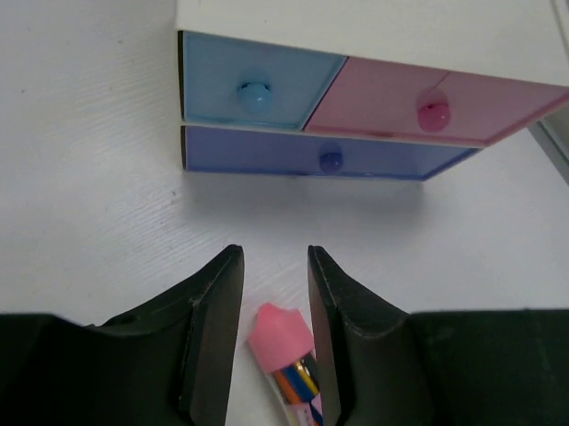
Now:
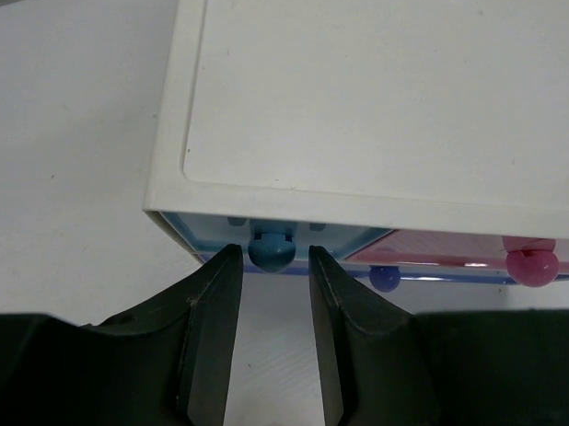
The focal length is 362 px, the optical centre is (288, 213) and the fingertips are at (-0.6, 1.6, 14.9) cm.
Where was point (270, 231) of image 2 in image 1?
[254, 82]
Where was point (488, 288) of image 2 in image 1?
[408, 185]
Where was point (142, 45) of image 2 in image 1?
out of view
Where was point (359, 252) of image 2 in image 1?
[313, 115]
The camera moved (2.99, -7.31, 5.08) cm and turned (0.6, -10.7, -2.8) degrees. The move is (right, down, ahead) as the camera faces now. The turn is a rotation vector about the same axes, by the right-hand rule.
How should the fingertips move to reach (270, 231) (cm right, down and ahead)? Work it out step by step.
Same point in image 1: (254, 82)
Lens distortion: small
Corrected for the turn = (254, 82) rotated by (-0.6, 10.7, 2.8) degrees = (328, 86)
Disparity in y = 86 - 231 = -145 px
Pixels from centre = 86 - 213 = -127 px
Depth = (focal length × move down - pixels from centre × move ahead) / disparity = (362 × (-7.31) - (-127) × 5.08) / (-145) = (-2646.22 - (-645.16)) / (-145) = -2001.06 / (-145) = 13.8 cm
Right of the camera = (x - centre x) × depth / focal length = (270 - 288) × 13.8 / 362 = -0.7 cm
Down from the camera = (y - centre y) × depth / focal length = (231 - 213) × 13.8 / 362 = 0.7 cm
From the fingertips = (right, down, depth) - fingertips = (-0.7, 0.7, 13.8) - (-0.6, 1.6, 14.9) = (-0.1, -0.9, -1.1) cm
Between the fingers? maybe
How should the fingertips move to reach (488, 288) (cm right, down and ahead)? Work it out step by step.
Same point in image 1: (408, 185)
Lens distortion: small
Corrected for the turn = (408, 185) rotated by (-0.6, 10.7, 2.8) degrees = (490, 195)
Disparity in y = 195 - 288 = -93 px
Pixels from centre = 195 - 213 = -18 px
Depth = (focal length × move down - pixels from centre × move ahead) / disparity = (362 × (-7.31) - (-18) × 5.08) / (-93) = (-2646.22 - (-91.44)) / (-93) = -2554.78 / (-93) = 27.5 cm
Right of the camera = (x - centre x) × depth / focal length = (488 - 288) × 27.5 / 362 = 15.2 cm
Down from the camera = (y - centre y) × depth / focal length = (288 - 213) × 27.5 / 362 = 5.7 cm
From the fingertips = (right, down, depth) - fingertips = (15.2, 5.7, 27.5) - (-0.6, 1.6, 14.9) = (15.8, 4.1, 12.6) cm
Between the fingers? no
